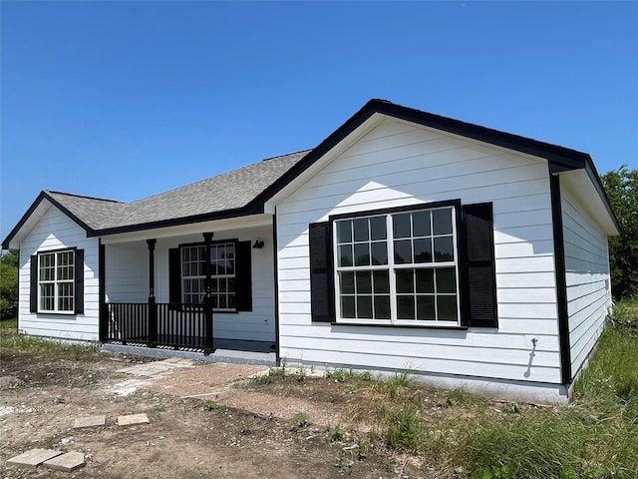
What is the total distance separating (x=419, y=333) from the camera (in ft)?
19.4

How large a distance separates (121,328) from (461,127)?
352 inches

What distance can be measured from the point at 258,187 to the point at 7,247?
9.31m

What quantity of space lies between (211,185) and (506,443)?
10.0 metres

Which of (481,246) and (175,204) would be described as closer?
(481,246)

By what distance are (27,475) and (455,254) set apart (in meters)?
5.02

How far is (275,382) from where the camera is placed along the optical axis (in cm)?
640

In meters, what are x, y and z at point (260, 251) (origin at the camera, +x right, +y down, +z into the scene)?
(-1.32, 0.28, 9.61)

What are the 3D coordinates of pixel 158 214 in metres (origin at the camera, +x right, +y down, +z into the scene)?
(-3.81, -0.60, 10.07)

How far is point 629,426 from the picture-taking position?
3764 mm

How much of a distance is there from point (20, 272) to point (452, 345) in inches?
527

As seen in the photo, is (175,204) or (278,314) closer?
(278,314)

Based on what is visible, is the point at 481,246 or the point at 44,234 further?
the point at 44,234

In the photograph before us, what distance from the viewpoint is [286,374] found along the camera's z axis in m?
6.75

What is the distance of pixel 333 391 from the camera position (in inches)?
226

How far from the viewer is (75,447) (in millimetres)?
4113

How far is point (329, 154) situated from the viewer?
669 centimetres

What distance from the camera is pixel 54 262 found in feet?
39.4

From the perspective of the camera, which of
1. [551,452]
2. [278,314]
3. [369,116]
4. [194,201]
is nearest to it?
[551,452]

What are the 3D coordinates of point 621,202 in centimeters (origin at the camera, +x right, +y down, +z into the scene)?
(1831, -226, 2578)

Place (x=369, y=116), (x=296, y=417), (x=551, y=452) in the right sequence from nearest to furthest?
(x=551, y=452)
(x=296, y=417)
(x=369, y=116)

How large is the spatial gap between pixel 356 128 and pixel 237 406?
418cm

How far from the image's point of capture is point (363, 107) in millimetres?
6266
